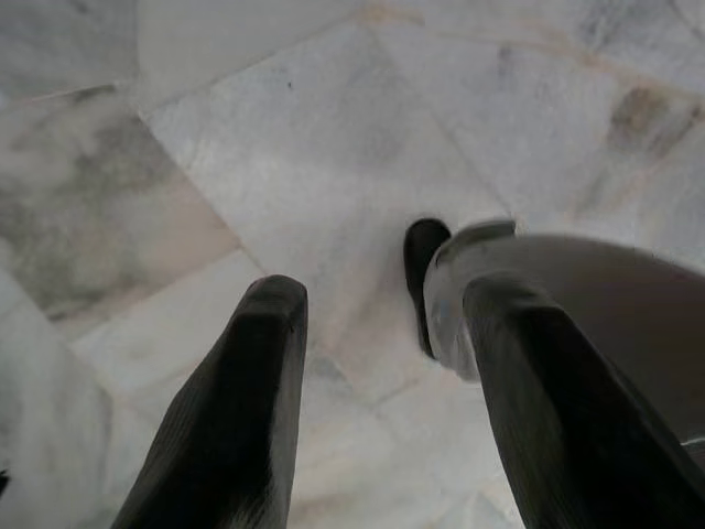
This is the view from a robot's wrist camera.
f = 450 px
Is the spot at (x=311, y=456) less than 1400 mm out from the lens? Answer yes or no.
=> yes
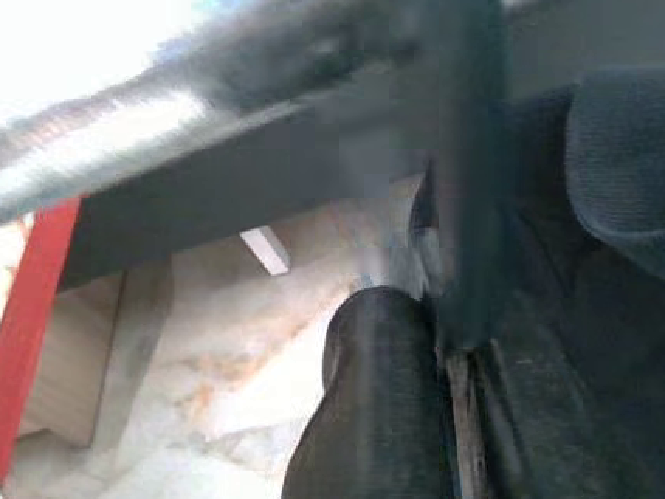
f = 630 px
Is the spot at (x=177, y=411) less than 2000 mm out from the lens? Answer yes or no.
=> yes
